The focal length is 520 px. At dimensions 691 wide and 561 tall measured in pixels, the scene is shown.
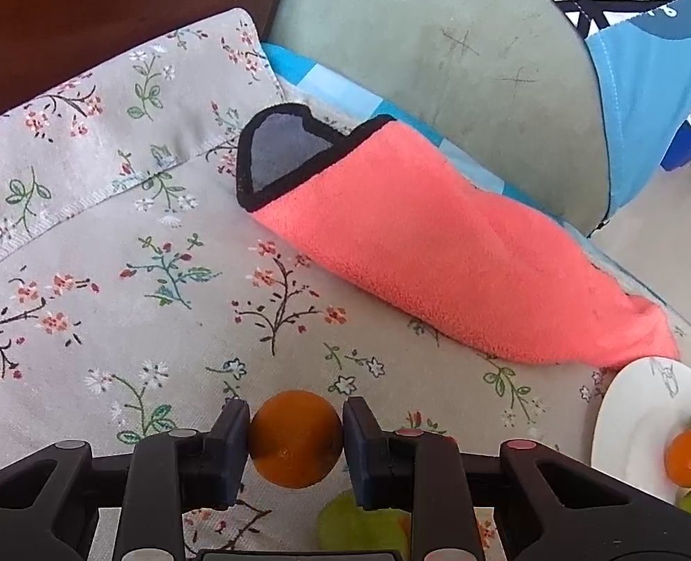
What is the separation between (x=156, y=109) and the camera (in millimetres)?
253

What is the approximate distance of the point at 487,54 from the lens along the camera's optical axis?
0.33 metres

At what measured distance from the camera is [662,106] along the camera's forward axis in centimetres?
29.1

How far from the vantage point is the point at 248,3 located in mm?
333

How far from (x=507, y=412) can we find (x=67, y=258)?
214 millimetres

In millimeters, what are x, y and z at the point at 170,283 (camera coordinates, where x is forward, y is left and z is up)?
(211, 74, -1)

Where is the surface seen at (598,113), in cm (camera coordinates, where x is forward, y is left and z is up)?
(31.6, -17.7, 11.5)

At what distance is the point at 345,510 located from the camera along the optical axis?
0.16m

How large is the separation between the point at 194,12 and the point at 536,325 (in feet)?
0.90

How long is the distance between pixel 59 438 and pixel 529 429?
205mm

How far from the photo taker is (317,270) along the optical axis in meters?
0.25

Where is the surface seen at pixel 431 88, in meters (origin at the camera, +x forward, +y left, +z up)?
(0.372, -0.067, 0.145)

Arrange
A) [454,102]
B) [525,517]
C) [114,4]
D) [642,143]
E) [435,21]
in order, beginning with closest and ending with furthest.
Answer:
[525,517] → [114,4] → [642,143] → [435,21] → [454,102]

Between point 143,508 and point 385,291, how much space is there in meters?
0.18

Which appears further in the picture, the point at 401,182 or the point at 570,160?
the point at 570,160

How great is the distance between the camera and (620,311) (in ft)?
0.95

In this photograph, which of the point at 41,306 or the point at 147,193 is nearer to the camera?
the point at 41,306

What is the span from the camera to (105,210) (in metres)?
0.23

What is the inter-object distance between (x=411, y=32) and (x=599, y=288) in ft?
0.73

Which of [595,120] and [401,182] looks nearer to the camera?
[401,182]

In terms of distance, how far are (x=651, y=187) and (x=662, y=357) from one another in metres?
1.29

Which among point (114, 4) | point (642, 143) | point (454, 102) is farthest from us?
point (454, 102)

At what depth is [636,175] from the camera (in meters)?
0.33
